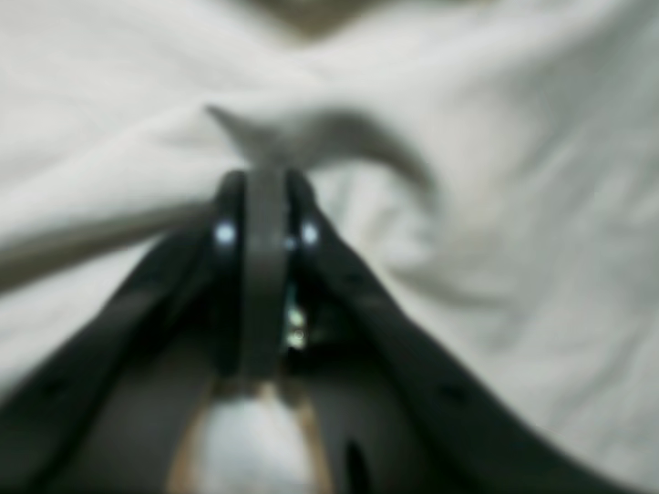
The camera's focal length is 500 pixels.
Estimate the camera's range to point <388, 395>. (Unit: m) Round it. Roughly 0.07 m from the viewpoint.
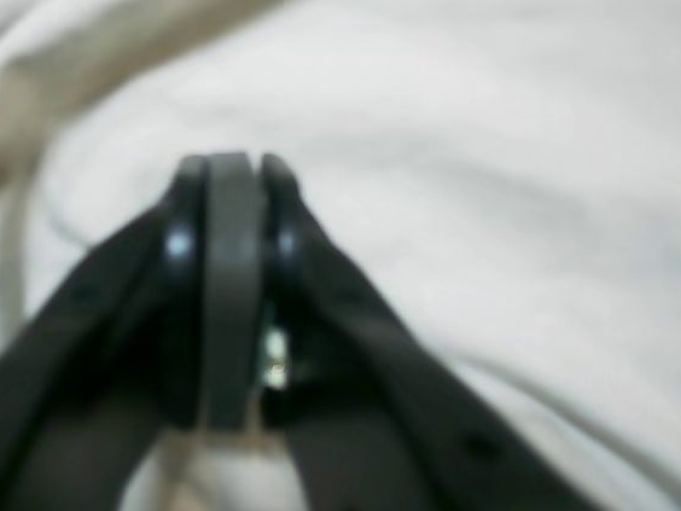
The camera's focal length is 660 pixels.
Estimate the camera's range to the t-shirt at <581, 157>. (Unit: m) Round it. Roughly 0.14 m from the viewpoint.
